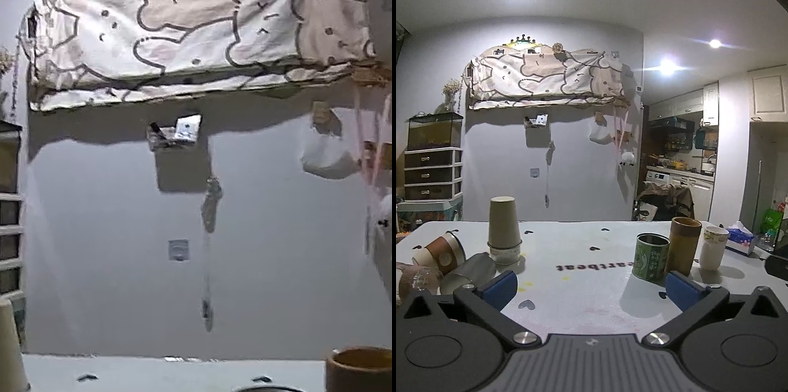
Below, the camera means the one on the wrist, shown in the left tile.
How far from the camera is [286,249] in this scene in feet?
4.53

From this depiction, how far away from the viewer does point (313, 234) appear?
53.95 inches

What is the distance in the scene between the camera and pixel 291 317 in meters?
1.37

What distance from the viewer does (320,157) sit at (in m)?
1.37

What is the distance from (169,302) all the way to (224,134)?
47.3 cm

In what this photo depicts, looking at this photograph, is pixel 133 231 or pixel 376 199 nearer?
pixel 376 199

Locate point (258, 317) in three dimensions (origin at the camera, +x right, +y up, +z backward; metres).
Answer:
(0.166, -0.323, -1.386)

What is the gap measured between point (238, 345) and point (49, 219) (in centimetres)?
63.8

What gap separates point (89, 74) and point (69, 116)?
5.25 inches

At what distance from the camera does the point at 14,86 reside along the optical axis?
1.52 meters

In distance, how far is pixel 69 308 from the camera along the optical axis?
147.2cm

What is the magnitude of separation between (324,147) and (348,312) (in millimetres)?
443

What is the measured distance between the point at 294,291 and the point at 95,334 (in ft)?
1.88

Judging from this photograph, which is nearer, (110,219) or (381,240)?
(381,240)

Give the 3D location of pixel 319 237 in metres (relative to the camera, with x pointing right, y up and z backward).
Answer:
(0.321, -0.107, -1.368)

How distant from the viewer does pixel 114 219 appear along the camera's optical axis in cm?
145.8

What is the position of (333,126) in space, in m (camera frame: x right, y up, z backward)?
(0.353, 0.188, -1.364)

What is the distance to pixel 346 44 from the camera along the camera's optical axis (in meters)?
1.32

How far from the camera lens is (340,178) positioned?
136.2cm

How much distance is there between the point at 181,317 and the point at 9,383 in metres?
0.91
